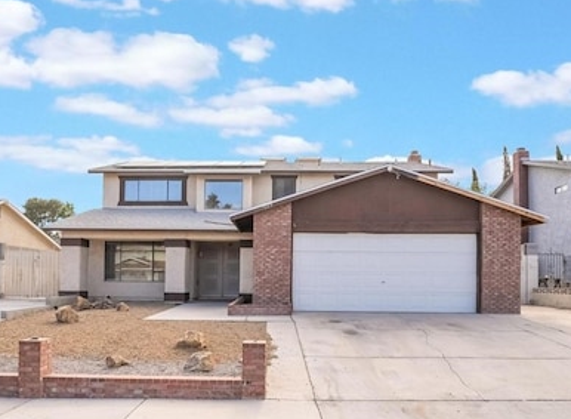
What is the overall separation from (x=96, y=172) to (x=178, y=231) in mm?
5500

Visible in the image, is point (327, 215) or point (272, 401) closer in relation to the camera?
point (272, 401)

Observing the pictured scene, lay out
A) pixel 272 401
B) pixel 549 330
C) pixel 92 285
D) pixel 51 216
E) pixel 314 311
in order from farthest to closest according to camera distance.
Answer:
pixel 51 216 > pixel 92 285 > pixel 314 311 > pixel 549 330 > pixel 272 401

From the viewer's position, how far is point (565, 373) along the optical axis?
8930 mm

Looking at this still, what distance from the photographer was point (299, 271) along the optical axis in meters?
16.4

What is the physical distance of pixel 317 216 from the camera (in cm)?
1666

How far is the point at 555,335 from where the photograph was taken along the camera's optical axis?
1234 centimetres

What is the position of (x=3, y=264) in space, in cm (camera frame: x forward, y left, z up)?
(2119, 1097, -215)

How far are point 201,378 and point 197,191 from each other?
627 inches

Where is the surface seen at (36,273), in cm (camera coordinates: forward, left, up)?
(2218, 1017, -262)

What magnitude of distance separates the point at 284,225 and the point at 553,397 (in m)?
9.89

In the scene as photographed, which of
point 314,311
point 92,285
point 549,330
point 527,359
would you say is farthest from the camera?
point 92,285

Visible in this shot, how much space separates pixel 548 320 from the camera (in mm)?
15013

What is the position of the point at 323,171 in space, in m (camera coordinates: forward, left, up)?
(22.87, -1.55, 1.55)

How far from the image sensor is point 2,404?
22.9 feet

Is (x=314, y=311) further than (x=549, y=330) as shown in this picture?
Yes

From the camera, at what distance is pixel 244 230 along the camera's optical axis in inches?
773

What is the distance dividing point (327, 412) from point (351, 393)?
3.17 feet

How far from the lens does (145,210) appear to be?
22.6m

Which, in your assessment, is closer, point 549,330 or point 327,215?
point 549,330

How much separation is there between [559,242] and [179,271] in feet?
58.4

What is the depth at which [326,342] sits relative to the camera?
11.2 m

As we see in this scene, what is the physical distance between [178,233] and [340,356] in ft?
36.8
